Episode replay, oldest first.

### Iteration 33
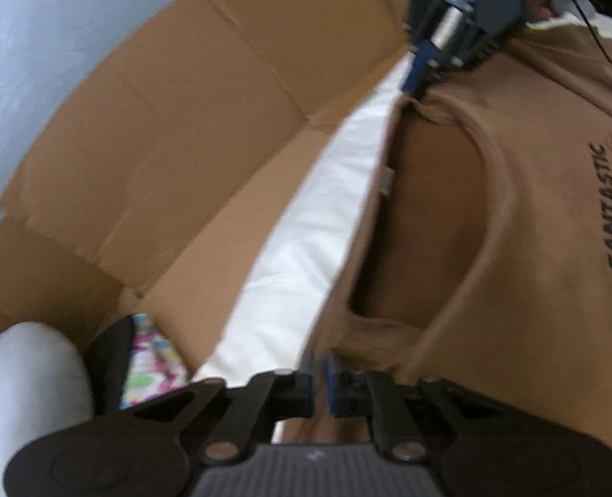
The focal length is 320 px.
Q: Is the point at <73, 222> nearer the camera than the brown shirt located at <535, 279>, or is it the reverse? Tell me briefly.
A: I'd say the brown shirt located at <535, 279>.
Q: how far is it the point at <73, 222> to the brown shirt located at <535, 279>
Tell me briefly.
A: The distance is about 425 millimetres.
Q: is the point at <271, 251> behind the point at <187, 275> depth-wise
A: no
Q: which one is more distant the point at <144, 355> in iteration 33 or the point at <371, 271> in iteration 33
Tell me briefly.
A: The point at <144, 355> in iteration 33 is the more distant one.

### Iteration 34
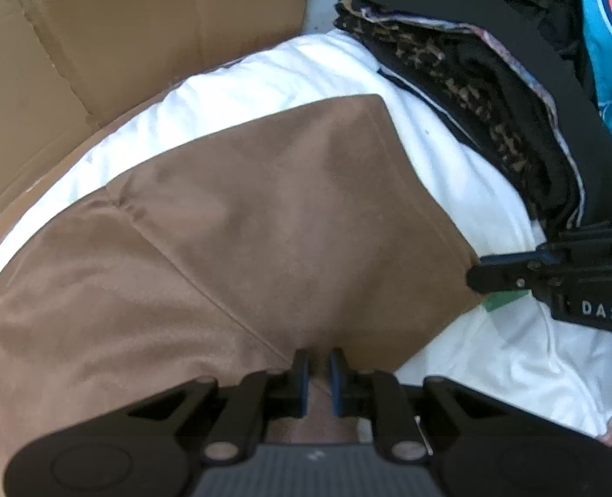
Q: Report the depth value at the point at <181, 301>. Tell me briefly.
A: Close to 165 millimetres.

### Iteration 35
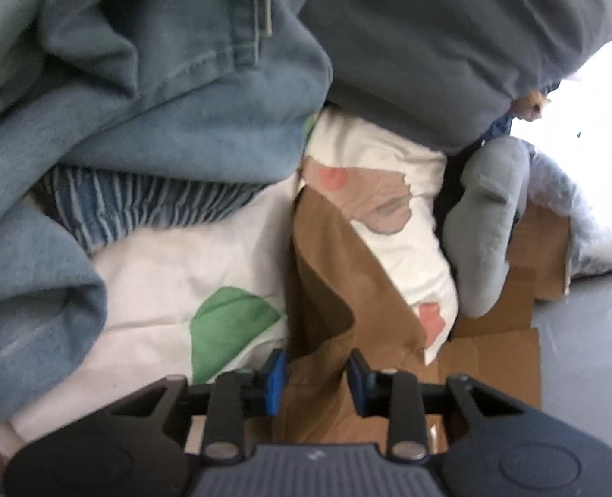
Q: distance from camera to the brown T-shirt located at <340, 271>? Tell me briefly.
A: Around 214 millimetres.
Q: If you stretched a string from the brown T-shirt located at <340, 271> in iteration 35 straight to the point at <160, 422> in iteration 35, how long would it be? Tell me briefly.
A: About 165 millimetres, straight-line.
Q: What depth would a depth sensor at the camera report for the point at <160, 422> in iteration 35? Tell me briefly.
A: Roughly 63 millimetres.

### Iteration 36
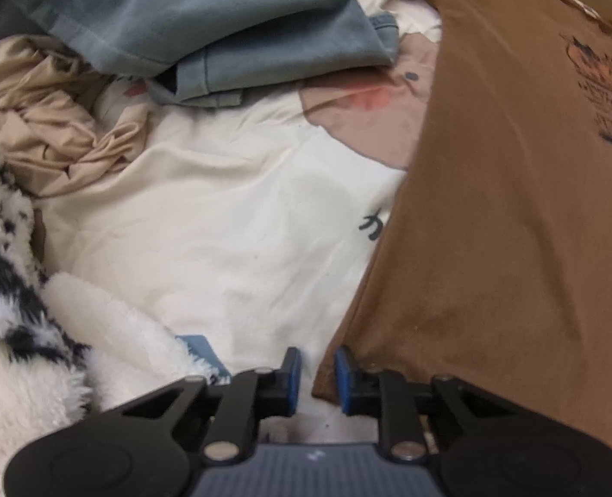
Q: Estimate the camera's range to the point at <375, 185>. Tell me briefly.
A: 163 millimetres.
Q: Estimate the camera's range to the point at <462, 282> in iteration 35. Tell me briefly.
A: That's 400 millimetres.
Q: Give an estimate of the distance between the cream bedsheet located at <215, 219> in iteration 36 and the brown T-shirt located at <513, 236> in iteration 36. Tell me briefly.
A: approx 171 millimetres
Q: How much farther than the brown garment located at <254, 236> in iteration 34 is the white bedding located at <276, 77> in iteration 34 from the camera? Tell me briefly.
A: Looks like 50 millimetres.
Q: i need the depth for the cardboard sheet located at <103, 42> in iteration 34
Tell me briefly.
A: Looks like 172 millimetres.
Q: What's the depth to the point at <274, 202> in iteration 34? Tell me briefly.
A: Approximately 197 millimetres.
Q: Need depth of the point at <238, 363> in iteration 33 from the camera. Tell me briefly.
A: 207 millimetres, roughly.
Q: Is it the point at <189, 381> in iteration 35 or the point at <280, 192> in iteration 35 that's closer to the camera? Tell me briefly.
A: The point at <189, 381> in iteration 35 is closer.
